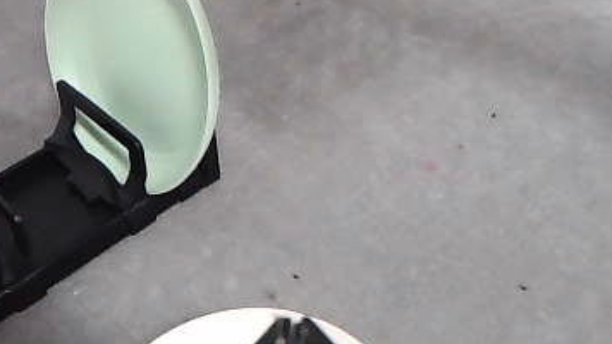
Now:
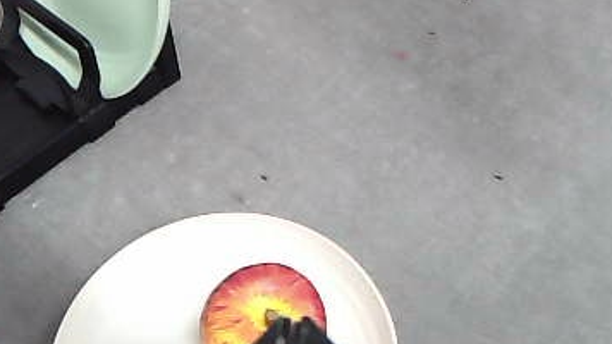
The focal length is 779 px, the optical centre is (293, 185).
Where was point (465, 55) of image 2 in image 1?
[491, 169]
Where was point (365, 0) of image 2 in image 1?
[397, 113]
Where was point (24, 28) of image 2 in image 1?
[79, 126]
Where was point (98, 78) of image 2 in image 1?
[145, 175]
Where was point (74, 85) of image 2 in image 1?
[122, 181]
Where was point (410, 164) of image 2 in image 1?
[437, 270]
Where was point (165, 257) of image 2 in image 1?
out of view
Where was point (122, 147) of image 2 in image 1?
[162, 241]
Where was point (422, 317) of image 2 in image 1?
out of view
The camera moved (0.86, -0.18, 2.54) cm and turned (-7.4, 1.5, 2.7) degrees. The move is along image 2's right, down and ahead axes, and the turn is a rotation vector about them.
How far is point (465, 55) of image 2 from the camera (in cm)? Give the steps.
Match in image 1: (491, 169)
Lens distortion: small
Without the rotation = (491, 169) rotated by (7.4, -1.5, -2.7) degrees = (468, 59)
Parallax in y = 59 - 55 = 4 px, too small to triangulate
Depth by eye ≈ 61.9 cm
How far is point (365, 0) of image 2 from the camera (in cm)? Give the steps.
Match in image 1: (397, 113)
Lens distortion: small
Without the rotation = (397, 113) rotated by (7.4, -1.5, -2.7) degrees = (372, 6)
Parallax in x = 372 - 365 = 7 px, too small to triangulate
Depth by eye ≈ 65.8 cm
